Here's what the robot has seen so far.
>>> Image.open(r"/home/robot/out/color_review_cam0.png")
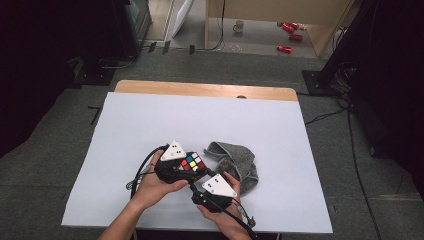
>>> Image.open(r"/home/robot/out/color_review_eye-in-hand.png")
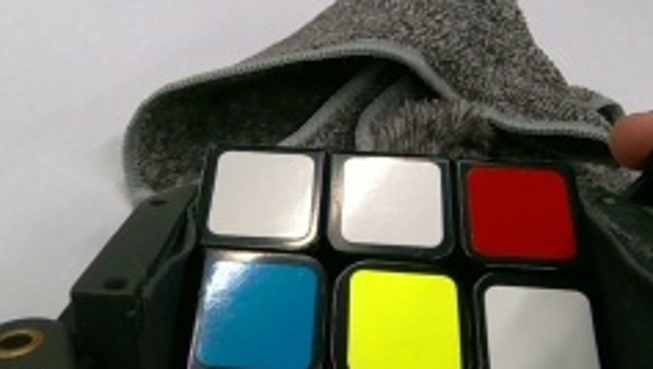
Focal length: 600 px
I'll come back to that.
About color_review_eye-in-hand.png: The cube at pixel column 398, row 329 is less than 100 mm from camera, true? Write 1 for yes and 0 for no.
1
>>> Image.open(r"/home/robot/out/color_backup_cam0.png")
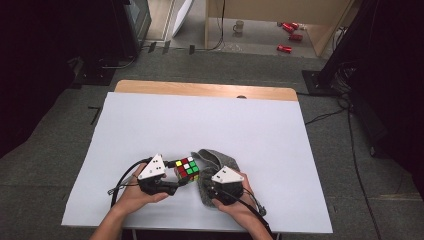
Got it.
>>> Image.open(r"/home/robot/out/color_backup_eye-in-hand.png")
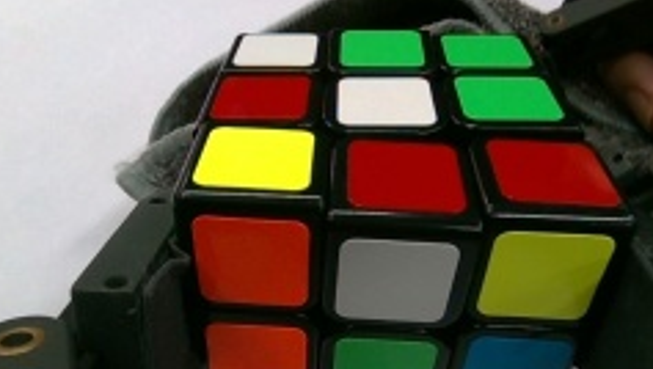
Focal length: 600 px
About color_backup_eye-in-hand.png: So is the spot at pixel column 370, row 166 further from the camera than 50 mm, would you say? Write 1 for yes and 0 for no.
1
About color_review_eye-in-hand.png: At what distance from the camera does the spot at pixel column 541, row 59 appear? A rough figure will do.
233 mm.
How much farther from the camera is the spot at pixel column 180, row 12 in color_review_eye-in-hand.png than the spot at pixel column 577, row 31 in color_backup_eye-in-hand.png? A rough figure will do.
118 mm.
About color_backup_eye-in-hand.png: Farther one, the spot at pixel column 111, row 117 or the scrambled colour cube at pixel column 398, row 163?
The spot at pixel column 111, row 117.
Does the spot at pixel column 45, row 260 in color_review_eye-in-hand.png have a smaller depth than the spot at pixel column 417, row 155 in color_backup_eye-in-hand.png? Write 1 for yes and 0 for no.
0
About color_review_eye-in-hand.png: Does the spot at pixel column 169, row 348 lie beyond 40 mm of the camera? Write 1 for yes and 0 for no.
1
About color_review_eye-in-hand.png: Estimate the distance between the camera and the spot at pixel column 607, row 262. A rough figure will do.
73 mm.
